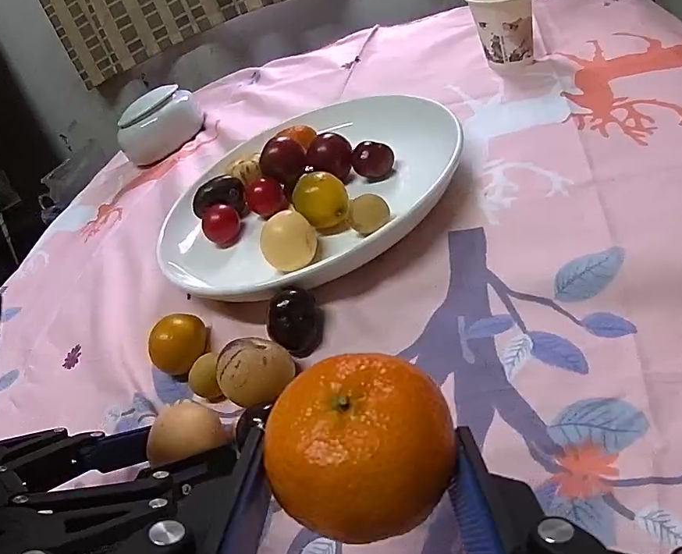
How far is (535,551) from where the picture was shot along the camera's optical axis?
0.213 feet

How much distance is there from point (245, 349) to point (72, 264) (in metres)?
0.398

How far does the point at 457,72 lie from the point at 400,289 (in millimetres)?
333

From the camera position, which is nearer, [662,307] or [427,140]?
[662,307]

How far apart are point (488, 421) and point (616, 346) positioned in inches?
2.80

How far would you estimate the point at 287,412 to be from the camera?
106 millimetres

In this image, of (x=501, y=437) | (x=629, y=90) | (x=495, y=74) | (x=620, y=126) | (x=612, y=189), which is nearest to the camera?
(x=501, y=437)

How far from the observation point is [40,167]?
157.4 centimetres

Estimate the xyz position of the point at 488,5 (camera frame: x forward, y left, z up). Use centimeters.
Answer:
(40.8, -14.1, 27.4)

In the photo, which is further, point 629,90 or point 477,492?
point 629,90

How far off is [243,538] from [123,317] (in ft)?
1.125

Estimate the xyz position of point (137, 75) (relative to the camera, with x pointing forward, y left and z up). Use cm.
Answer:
(136.0, 65.7, 66.2)

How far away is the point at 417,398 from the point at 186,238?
33.3 cm

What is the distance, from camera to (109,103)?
57.15 inches

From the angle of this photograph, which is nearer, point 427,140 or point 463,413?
point 463,413

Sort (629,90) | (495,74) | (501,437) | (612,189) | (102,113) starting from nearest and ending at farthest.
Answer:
(501,437) < (612,189) < (629,90) < (495,74) < (102,113)

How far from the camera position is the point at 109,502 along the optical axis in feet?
0.498

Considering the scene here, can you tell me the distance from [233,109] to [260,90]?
4.9cm

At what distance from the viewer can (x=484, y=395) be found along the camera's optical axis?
0.206 meters

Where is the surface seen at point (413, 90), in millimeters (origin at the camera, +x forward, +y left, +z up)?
(495, -77, 205)

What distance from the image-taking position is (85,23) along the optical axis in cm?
118.9

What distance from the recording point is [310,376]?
11.1 centimetres

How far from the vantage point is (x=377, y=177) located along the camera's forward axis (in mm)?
367
